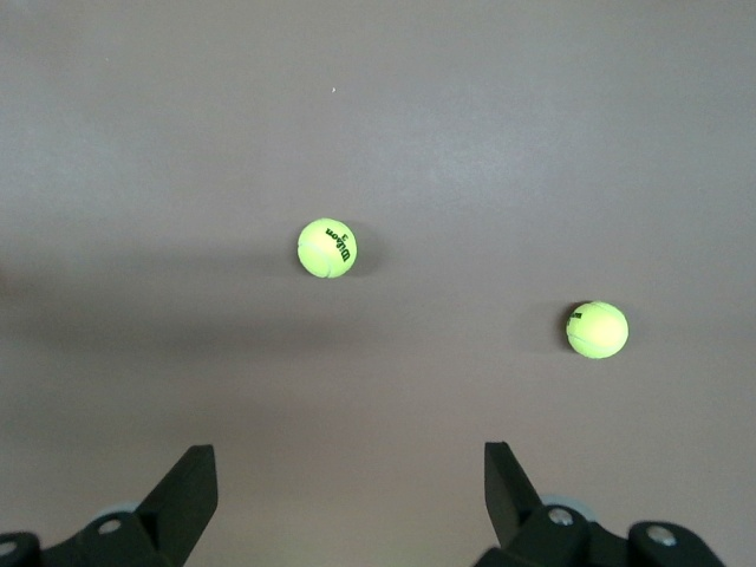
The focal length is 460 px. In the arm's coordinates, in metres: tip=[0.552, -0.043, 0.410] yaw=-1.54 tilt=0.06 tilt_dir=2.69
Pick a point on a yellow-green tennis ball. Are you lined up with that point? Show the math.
Yellow-green tennis ball: at (326, 247)
Where the gripper would land: (377, 277)
Error right in the image ≈ -0.055 m
Error up in the image ≈ 0.044 m
Image right, in the arm's axes = (cos(yaw), sin(yaw)) = (cos(-1.54), sin(-1.54)) = (0.031, -1.000)
Image up, in the arm's axes = (-sin(yaw), cos(yaw)) = (1.000, 0.031)
Move = error right × image right + error up × image up = -0.055 × (0.031, -1.000) + 0.044 × (1.000, 0.031) = (0.042, 0.056) m
Target = tip + move = (0.552, -0.043) + (0.042, 0.056) = (0.594, 0.013) m
Distance to move = √(0.042² + 0.056²) = 0.070 m
Lined up (within 0.02 m)? 0.070 ≥ 0.02, so no
